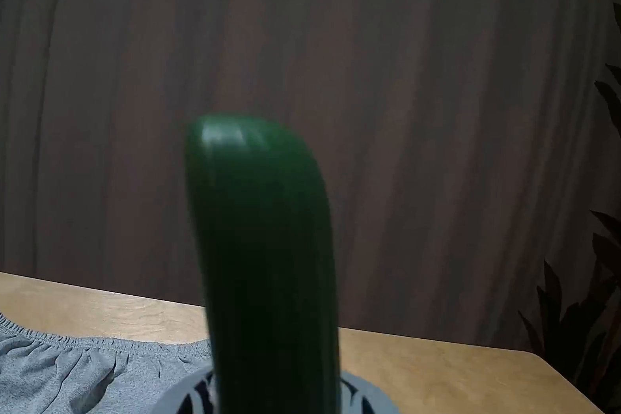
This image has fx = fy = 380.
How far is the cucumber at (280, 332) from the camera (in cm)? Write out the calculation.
Real size: about 2.7 cm
Edges: (210, 342), (337, 325)
Size in pixels = sqrt((337 - 210)^2 + (342 - 325)^2) = 128 px
Depth = focal length * real size / size in pixels = 380 * 2.7 / 128 = 8.0 cm
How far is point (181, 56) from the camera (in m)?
0.993
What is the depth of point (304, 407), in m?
0.081
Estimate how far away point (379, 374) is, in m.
0.418
